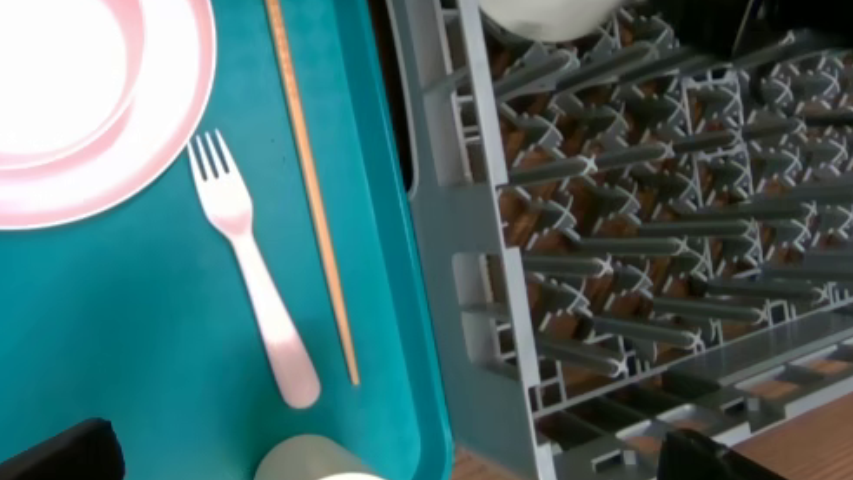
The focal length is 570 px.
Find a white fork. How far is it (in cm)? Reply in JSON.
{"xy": [221, 186], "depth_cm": 30.0}
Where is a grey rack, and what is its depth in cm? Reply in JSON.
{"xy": [742, 352], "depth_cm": 39.1}
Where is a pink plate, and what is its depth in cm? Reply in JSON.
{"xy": [44, 195], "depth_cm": 27.0}
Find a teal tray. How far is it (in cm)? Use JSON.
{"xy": [13, 334], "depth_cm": 27.3}
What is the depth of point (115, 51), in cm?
28.2
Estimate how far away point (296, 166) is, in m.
0.319
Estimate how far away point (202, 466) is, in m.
0.305
